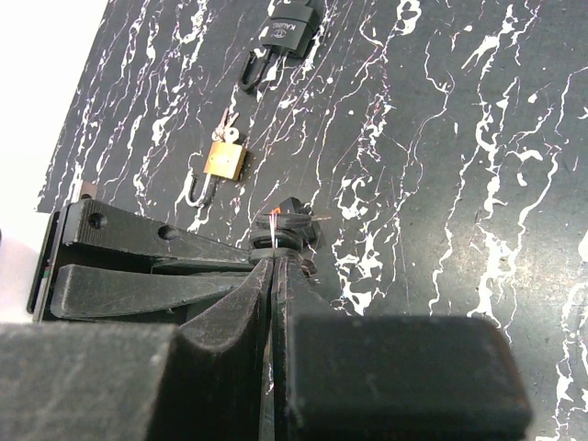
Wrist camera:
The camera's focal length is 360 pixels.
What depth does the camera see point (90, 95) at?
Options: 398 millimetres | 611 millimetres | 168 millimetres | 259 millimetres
611 millimetres
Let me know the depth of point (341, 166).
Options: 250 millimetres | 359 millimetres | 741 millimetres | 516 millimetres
359 millimetres
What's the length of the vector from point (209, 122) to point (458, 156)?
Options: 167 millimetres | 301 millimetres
301 millimetres
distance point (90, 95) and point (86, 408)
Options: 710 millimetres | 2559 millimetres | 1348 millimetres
710 millimetres
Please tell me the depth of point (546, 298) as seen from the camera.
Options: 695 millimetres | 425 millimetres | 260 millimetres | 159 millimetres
260 millimetres
